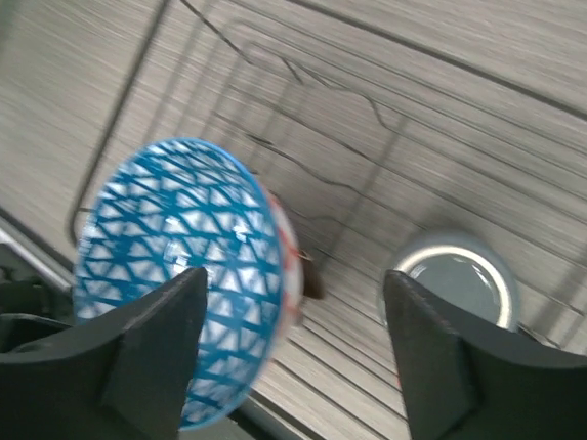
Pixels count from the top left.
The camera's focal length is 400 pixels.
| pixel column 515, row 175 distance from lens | 32.4 cm |
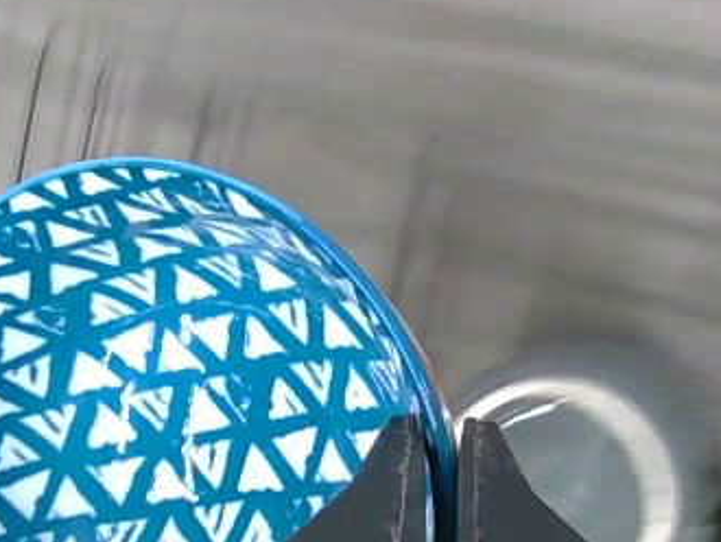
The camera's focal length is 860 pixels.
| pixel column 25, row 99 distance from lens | 46.8 cm |
